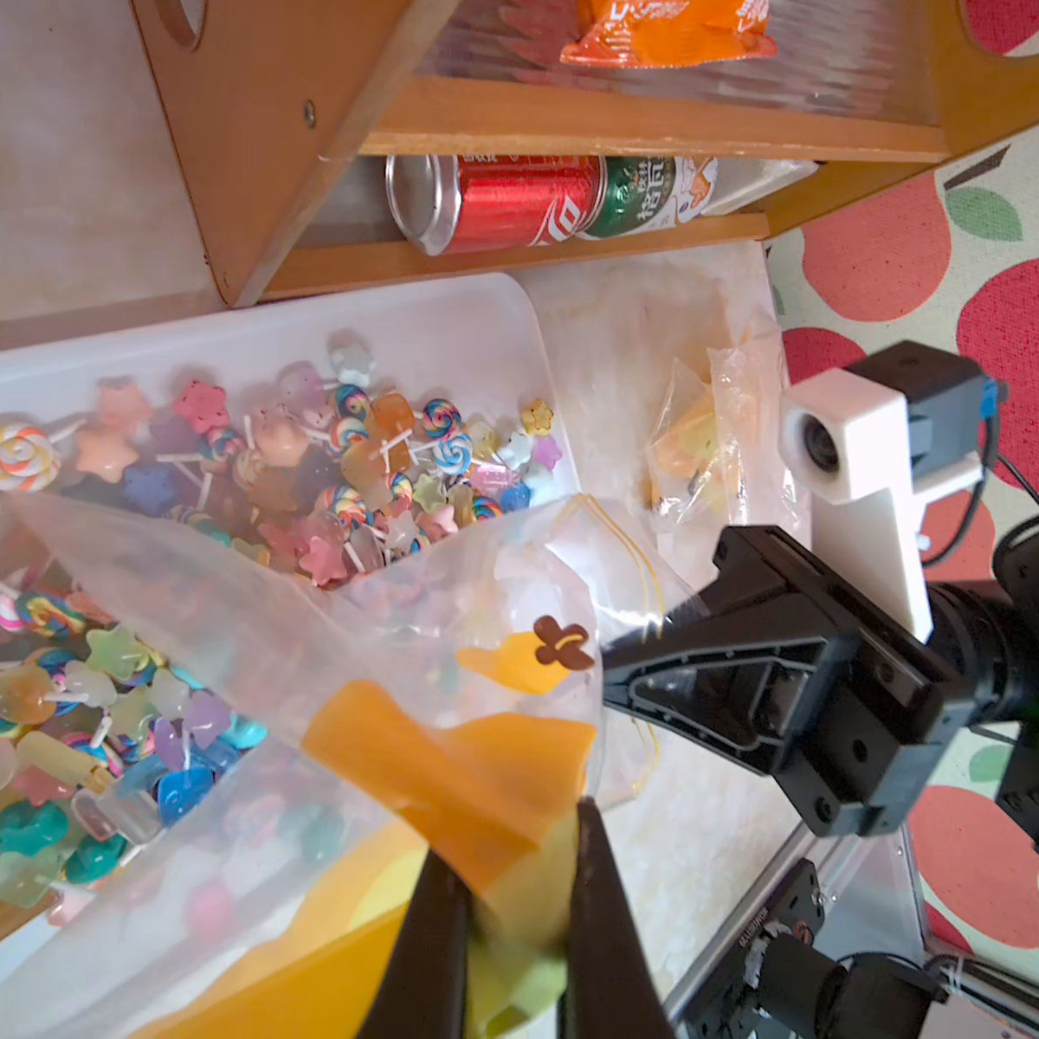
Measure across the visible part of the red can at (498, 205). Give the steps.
True span ≈ 12.2 cm
Endpoints: (390, 205), (599, 205)
Span in the image = 599 - 390 = 209 px
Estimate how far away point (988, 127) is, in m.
0.40
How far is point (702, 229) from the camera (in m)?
0.48
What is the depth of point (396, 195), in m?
0.31
